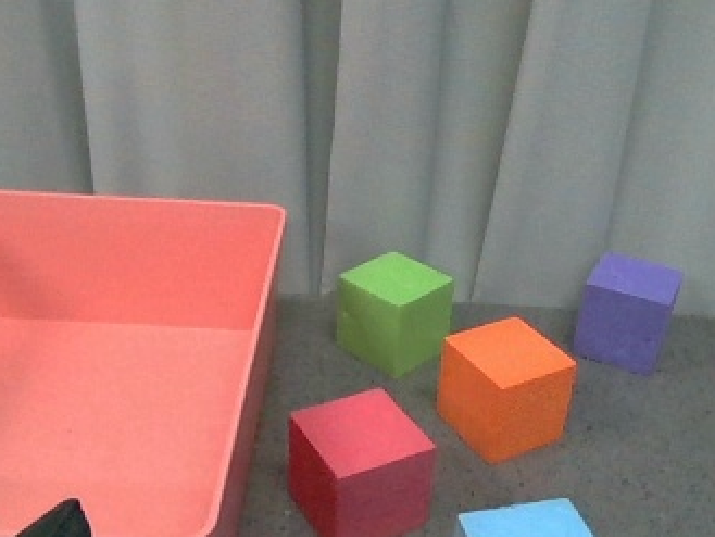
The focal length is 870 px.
Q1. Ranking the spot at 116,292 and the spot at 142,479 by distance from the camera, which comes out farther? Use a full sentence.
A1. Of the spot at 116,292 and the spot at 142,479, the one sitting further away is the spot at 116,292.

Q2. Ranking the spot at 655,453 and the spot at 511,285 by distance from the camera, which comes out farther? Use a full sentence.
A2. Of the spot at 655,453 and the spot at 511,285, the one sitting further away is the spot at 511,285.

Q3. Can you tell how far the spot at 416,81 is from the camera? Use a full sentence.
A3. The distance between the lens and the spot at 416,81 is 63.8 cm.

Q4. The spot at 498,272 closer than 36 cm to the lens?
A4. no

Q5. What's the z-distance of the spot at 77,253 from the camera? Use a full sentence.
A5. The spot at 77,253 lies at roughly 63.2 cm from the camera.

Q6. Between the spot at 77,253 and the spot at 416,81, how far is it? Use a full sentence.
A6. Measured point to point, the spot at 416,81 and the spot at 77,253 are 27.2 cm apart.

